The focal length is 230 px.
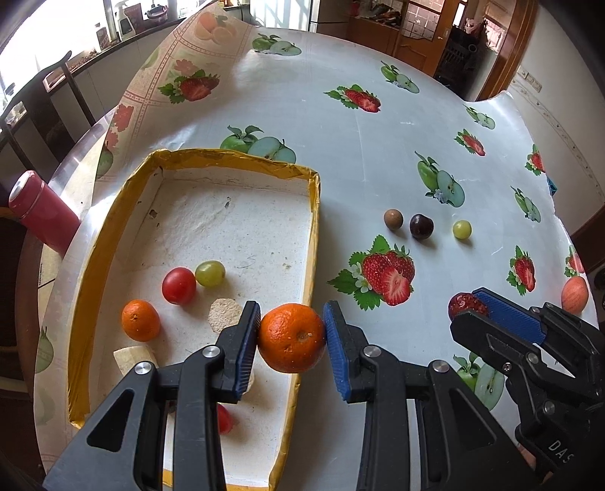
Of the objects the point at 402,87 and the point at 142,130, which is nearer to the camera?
the point at 142,130

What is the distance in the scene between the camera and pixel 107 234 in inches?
6.61

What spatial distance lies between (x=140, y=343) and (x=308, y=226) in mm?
199

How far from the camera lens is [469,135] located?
33.4cm

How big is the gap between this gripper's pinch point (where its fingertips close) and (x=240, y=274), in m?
0.089

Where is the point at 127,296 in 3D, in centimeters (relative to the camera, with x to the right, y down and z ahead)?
(-16.1, 4.8, 18.5)

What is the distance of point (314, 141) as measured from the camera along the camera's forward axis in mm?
263

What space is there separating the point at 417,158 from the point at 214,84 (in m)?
0.321

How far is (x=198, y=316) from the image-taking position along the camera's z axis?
0.186 meters

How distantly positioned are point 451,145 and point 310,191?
1.005ft

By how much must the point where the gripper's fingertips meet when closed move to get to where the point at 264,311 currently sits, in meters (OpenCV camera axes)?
(-0.023, 0.019, 0.062)

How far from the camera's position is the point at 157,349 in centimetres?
16.8

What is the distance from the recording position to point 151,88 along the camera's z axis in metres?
0.240

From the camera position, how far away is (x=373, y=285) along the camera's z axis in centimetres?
21.2

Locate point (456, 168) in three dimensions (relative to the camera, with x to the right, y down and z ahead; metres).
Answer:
(0.266, -0.128, 0.289)

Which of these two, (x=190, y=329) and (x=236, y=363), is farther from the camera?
(x=190, y=329)

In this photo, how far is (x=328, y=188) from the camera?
250 mm

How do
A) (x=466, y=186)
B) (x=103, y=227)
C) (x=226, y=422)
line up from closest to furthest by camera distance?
(x=226, y=422), (x=103, y=227), (x=466, y=186)

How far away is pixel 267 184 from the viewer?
240 mm

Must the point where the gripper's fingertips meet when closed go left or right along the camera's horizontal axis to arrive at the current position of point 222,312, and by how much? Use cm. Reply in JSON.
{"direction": "left", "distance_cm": 5.4}

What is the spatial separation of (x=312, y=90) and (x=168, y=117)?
21.5 cm

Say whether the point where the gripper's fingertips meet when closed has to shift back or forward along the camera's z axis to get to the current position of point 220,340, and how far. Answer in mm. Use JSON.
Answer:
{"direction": "back", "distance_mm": 41}

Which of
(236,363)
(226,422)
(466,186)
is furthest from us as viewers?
(466,186)

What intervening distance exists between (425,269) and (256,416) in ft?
0.721

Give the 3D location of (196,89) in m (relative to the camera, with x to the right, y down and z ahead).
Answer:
(-0.145, -0.242, 0.275)

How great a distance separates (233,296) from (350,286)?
0.107 meters

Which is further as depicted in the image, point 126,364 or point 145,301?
point 145,301
